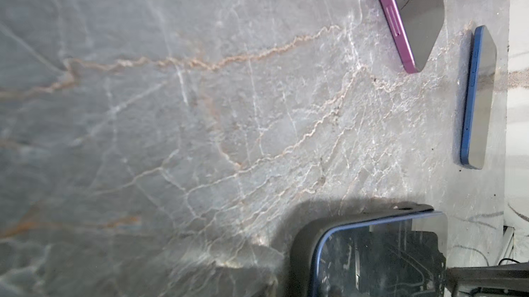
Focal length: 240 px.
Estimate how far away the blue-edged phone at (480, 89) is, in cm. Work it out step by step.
Actual size ≈ 15.0 cm
Edges: (471, 168), (487, 29)
Apparent size = √((487 − 471)² + (168 − 29)²) = 140 px
Distance = focal length × actual size / apparent size = 240 × 15.0 / 140 = 25.7 cm
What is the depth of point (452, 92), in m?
0.233
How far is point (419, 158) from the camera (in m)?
0.189
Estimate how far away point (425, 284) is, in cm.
16.0
